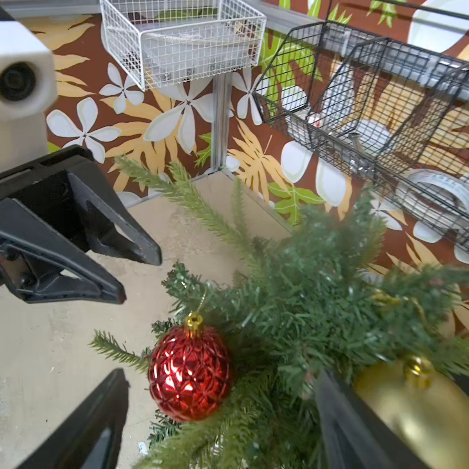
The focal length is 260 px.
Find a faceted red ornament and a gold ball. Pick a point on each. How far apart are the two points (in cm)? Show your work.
Faceted red ornament: pixel (190, 372), depth ≈ 15.1 cm
Gold ball: pixel (427, 411), depth ≈ 11.5 cm
Offset across the image ≈ 10.8 cm
Depth offset = 15.1 - 11.5 = 3.6 cm
Straight-line distance = √(offset across the image² + depth offset²) = √(10.8² + 3.6²) = 11.4 cm
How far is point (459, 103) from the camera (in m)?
0.351
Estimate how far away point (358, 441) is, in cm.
6.7
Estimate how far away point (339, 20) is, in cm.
43.0
